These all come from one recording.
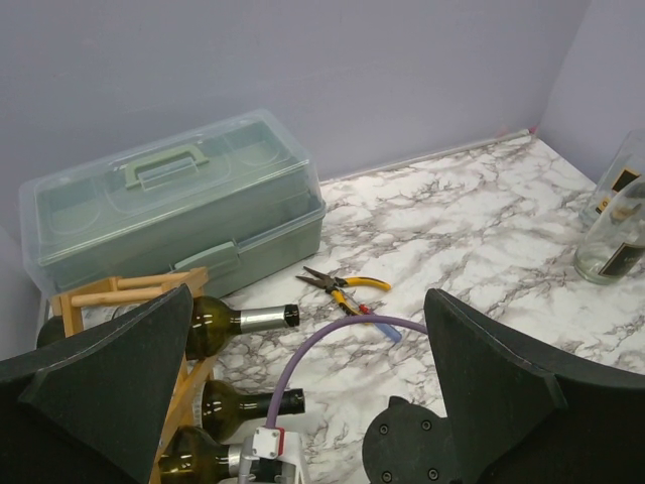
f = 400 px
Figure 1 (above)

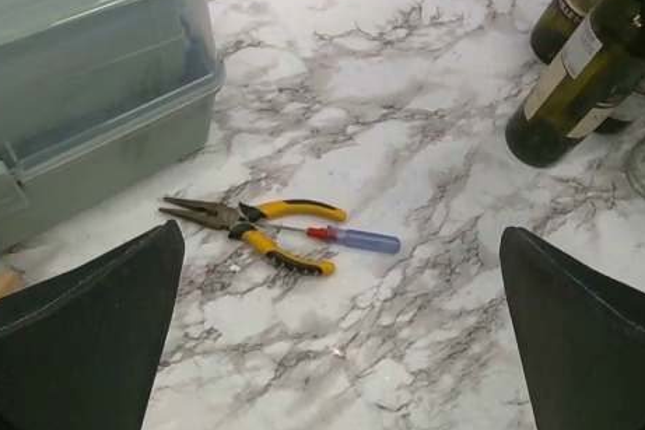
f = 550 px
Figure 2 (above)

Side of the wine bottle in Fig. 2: right.
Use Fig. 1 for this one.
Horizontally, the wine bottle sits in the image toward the left.
